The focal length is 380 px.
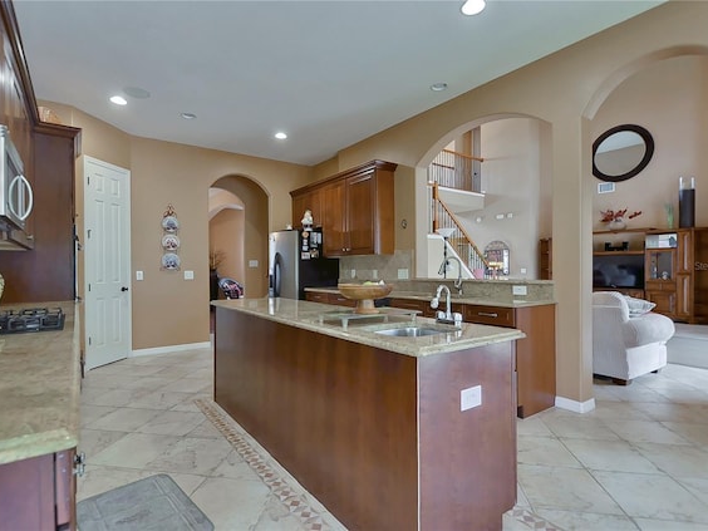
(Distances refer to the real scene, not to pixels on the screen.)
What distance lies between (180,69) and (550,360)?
4.10 meters

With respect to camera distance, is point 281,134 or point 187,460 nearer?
point 187,460

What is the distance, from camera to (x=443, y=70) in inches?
140

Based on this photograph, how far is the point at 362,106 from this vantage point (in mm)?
4320

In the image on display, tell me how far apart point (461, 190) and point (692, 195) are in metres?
4.25

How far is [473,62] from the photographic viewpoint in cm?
342

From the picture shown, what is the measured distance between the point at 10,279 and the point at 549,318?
13.9 feet

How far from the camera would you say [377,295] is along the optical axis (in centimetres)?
233

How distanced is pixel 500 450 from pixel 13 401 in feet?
5.91

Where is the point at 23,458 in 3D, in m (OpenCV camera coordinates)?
(-0.60, 0.35, 0.68)

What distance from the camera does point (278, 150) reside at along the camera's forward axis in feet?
19.2

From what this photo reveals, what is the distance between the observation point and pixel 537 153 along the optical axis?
9053 mm

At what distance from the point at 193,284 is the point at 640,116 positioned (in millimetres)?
9461

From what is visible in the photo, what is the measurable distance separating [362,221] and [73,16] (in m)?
3.37

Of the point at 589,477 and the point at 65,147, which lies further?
the point at 65,147

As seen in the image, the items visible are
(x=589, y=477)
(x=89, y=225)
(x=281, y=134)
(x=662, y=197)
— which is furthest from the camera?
(x=662, y=197)

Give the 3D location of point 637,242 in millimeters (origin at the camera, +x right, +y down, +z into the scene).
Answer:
(6071, -490, 8557)

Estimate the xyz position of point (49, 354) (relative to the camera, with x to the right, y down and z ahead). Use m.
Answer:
(-1.07, 0.31, 1.30)

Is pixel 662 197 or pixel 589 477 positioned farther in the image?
pixel 662 197

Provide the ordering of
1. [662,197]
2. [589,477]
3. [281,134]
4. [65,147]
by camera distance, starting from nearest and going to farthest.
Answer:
[589,477] → [65,147] → [281,134] → [662,197]

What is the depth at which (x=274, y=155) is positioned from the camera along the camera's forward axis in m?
6.11

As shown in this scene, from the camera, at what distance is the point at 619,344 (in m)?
3.88

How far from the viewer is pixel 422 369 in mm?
1515
